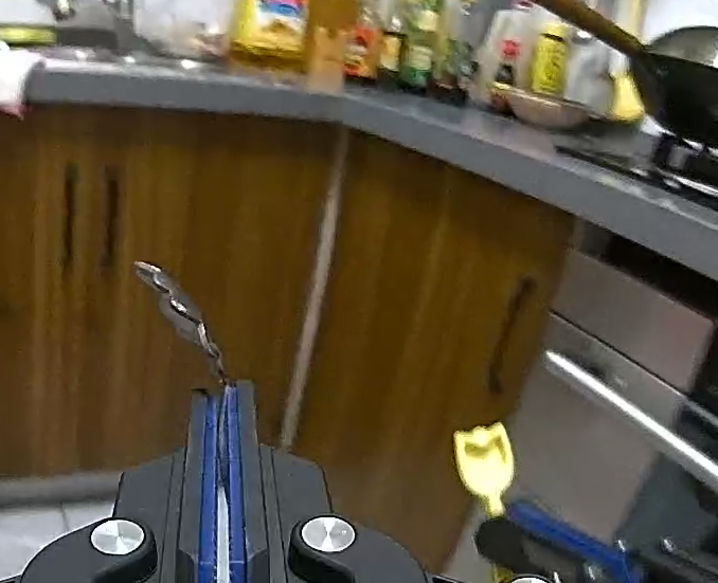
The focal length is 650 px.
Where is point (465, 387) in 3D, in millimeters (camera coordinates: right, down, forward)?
(143, 127, 852)

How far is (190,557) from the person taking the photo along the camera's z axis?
8.0cm

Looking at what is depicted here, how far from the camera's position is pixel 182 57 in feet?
3.795

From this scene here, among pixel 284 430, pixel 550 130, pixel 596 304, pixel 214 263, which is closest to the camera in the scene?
pixel 596 304

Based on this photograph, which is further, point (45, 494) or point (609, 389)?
point (45, 494)

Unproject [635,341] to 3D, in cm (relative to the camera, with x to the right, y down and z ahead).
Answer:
(28.9, 5.4, 63.3)

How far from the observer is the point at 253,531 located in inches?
3.39

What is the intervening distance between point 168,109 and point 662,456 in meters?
0.779

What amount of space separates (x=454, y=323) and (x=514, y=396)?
13.6cm

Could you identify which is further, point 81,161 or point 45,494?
point 45,494

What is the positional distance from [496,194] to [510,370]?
0.214m

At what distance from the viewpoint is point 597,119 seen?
1223 mm

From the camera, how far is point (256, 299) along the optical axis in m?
1.100

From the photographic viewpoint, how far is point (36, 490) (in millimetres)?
1025

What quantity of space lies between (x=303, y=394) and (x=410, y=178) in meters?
0.492

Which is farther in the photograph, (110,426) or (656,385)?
(110,426)

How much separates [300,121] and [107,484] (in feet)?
2.414

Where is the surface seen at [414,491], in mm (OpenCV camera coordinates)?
(90, 296, 942)

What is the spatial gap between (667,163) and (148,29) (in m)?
1.012

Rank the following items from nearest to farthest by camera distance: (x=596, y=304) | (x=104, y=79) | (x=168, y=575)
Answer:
(x=168, y=575)
(x=596, y=304)
(x=104, y=79)

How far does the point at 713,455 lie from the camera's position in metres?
0.555

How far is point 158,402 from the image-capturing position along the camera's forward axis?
1082 mm

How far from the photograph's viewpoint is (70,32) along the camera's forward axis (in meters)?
1.139
